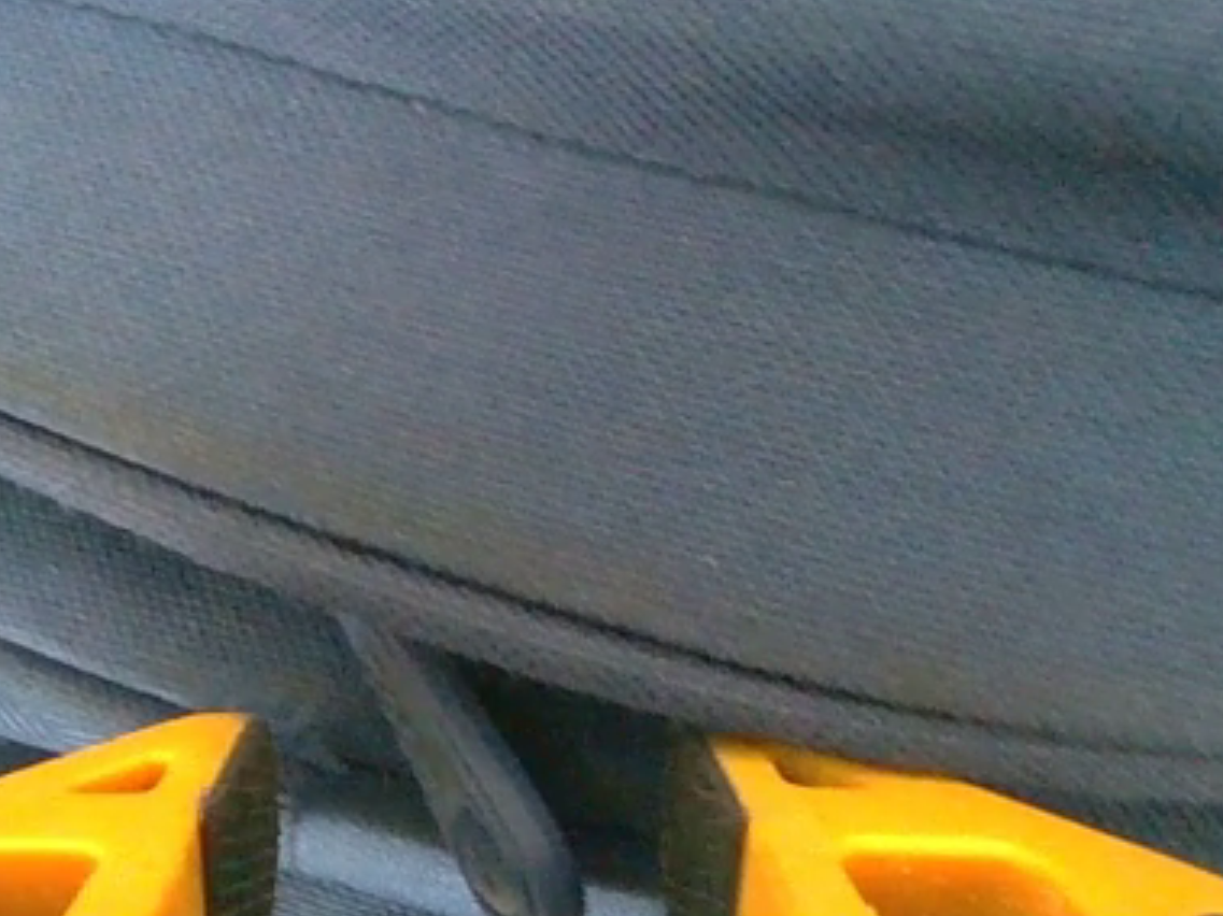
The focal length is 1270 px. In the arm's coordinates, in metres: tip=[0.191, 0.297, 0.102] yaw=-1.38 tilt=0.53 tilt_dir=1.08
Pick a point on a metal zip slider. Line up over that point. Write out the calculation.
Metal zip slider: pixel (495, 820)
Spot straight below the gripper: (472, 769)
Error right in the image ≈ 0.006 m
Error up in the image ≈ 0.003 m
Image right, in the arm's axes = (cos(yaw), sin(yaw)) = (cos(-1.38), sin(-1.38)) = (0.190, -0.982)
Image up, in the arm's axes = (-sin(yaw), cos(yaw)) = (0.982, 0.190)
Move = error right × image right + error up × image up = 0.006 × (0.190, -0.982) + 0.003 × (0.982, 0.190) = (0.004, -0.005) m
New position = tip + move = (0.191, 0.297) + (0.004, -0.005) = (0.195, 0.292) m
Length of the move = √(0.004² + (-0.005)²) = 0.006 m
Lined up before the move (within 0.02 m)? 0.006 < 0.02, so yes
